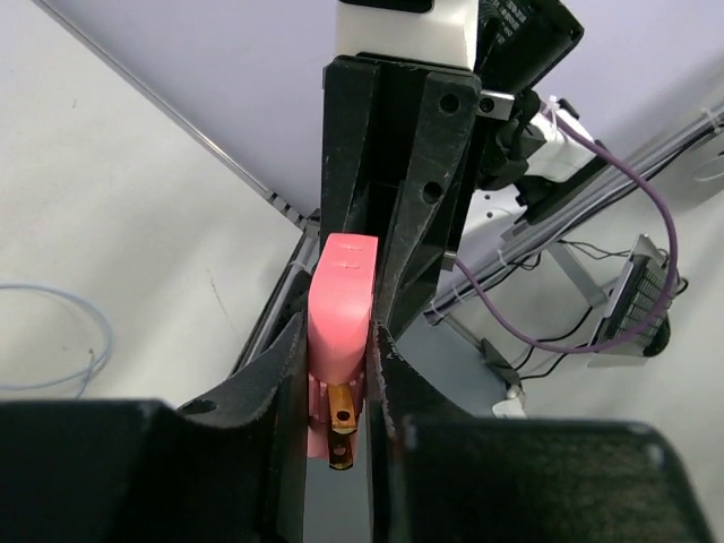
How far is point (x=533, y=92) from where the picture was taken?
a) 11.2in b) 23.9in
a
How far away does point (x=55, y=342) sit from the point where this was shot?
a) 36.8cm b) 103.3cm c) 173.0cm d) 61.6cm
a
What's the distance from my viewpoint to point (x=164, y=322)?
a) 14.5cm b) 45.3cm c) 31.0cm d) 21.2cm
b
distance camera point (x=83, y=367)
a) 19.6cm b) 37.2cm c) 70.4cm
b
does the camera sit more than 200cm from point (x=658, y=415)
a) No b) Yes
a
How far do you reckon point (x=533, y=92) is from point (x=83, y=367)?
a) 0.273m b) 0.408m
b
